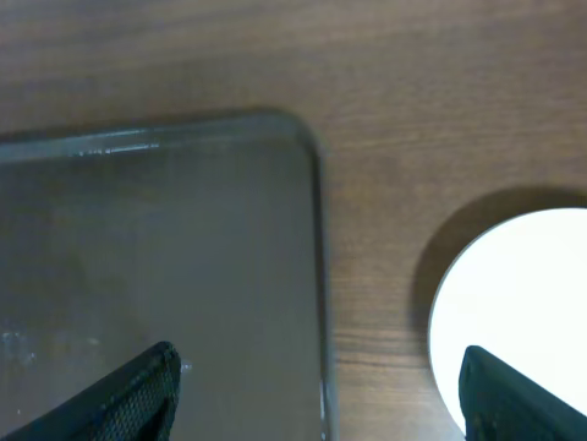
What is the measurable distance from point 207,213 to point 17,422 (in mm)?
252

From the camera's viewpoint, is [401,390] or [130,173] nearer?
[401,390]

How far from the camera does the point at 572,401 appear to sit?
27.0 centimetres

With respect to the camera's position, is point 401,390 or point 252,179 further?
point 252,179

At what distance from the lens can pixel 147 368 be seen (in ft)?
0.266

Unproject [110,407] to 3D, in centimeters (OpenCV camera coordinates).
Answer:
(-3.1, 3.1, 6.8)

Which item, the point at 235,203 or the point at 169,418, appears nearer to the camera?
the point at 169,418

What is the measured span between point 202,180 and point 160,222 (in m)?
0.052

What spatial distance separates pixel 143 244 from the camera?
0.358m

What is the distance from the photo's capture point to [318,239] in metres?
0.324

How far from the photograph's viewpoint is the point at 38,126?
1.302 feet

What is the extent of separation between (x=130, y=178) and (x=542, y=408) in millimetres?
367

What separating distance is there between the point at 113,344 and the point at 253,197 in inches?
6.99

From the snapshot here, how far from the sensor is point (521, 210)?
0.294 metres

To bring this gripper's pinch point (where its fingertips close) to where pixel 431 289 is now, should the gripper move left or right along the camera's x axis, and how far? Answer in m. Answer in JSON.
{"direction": "right", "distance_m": 0.101}

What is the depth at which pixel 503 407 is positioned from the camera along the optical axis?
71 mm

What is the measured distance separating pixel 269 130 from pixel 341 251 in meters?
0.121

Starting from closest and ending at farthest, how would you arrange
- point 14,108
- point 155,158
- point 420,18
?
point 420,18 → point 155,158 → point 14,108

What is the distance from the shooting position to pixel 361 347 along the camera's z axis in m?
0.308

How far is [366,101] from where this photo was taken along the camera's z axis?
0.330 m

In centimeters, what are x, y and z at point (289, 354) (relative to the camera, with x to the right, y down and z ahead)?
(-0.3, 10.7, 31.9)

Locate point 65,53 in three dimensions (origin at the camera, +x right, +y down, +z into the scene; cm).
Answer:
(-22.4, -16.4, 40.0)

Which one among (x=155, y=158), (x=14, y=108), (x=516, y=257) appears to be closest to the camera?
(x=516, y=257)

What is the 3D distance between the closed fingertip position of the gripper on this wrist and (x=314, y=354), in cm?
23.2

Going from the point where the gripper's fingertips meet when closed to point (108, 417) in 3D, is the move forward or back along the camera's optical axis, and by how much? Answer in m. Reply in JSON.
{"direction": "back", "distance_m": 0.027}

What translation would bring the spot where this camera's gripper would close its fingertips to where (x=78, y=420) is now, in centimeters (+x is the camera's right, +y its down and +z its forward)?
(-3.8, -0.4, -3.3)

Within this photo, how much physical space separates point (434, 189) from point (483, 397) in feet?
0.819
